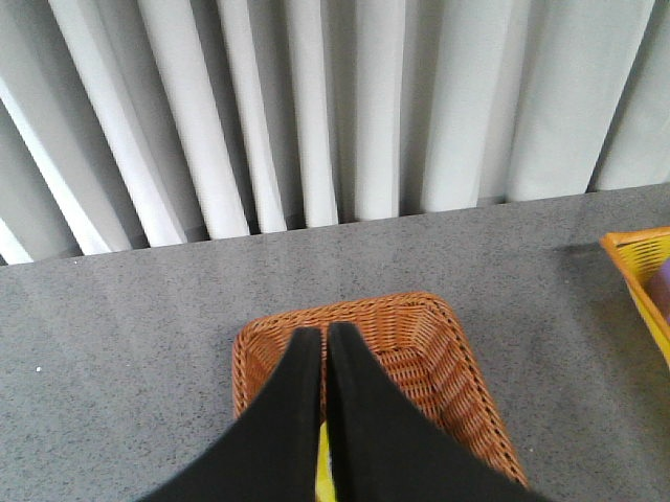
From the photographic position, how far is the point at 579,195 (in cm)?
80.7

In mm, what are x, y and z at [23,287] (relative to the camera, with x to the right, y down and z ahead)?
(-434, 82, 720)

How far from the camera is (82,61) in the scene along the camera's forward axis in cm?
57.4

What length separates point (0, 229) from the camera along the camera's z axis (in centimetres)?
70.5

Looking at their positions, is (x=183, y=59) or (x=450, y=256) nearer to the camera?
(x=183, y=59)

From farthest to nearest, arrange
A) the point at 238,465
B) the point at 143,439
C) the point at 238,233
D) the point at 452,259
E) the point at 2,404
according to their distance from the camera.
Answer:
the point at 238,233
the point at 452,259
the point at 2,404
the point at 143,439
the point at 238,465

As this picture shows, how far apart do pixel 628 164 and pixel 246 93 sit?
566 mm

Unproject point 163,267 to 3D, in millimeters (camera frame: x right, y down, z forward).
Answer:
(-246, 56, 737)

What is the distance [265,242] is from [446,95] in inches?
12.98

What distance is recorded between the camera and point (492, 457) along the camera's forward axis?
46.1 cm

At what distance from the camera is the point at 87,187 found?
0.69 metres

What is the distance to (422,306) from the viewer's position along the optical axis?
1.919ft

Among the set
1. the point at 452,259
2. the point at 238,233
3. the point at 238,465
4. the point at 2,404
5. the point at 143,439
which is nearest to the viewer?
the point at 238,465

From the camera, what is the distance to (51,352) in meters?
0.64

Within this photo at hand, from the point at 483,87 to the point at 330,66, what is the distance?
19.1cm

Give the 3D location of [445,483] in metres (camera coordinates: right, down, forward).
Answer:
(0.013, 0.030, 0.061)

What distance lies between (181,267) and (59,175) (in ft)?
0.64

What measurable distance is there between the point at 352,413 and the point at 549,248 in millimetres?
719

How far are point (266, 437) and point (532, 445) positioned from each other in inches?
21.12

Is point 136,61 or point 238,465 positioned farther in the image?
point 136,61

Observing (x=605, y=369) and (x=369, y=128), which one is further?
(x=369, y=128)

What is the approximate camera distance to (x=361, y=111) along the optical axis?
66.5 cm

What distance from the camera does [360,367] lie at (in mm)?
90
